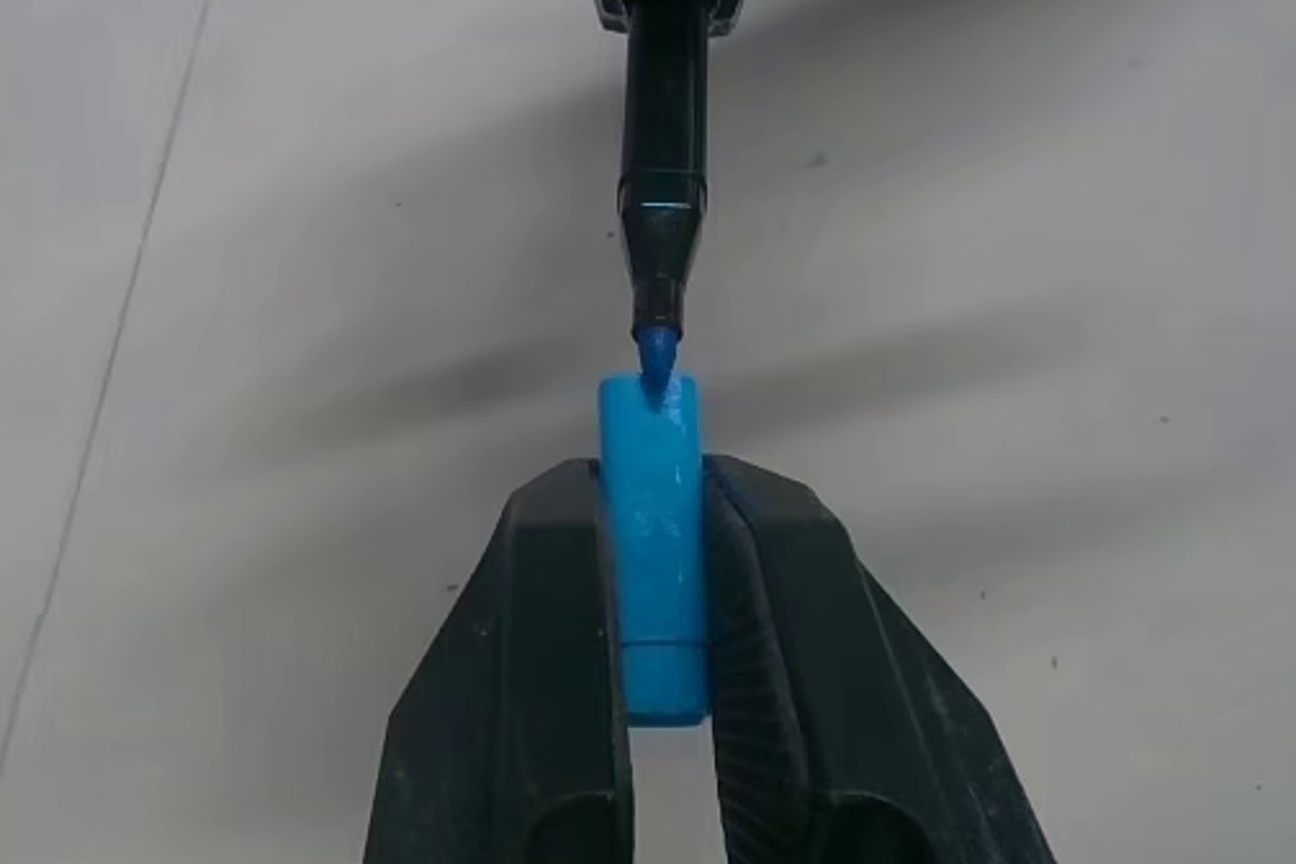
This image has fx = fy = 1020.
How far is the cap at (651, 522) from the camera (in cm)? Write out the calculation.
Real size ≈ 3.0 cm
Opposite edges: (649, 397), (656, 726)
Size in the image = √((656 − 649)² + (726 − 397)²) = 329 px
Depth = focal length × real size / size in the image = 1020 × 3.0 / 329 = 9.3 cm
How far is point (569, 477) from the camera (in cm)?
9.2
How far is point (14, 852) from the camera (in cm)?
20.8
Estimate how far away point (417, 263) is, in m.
0.253
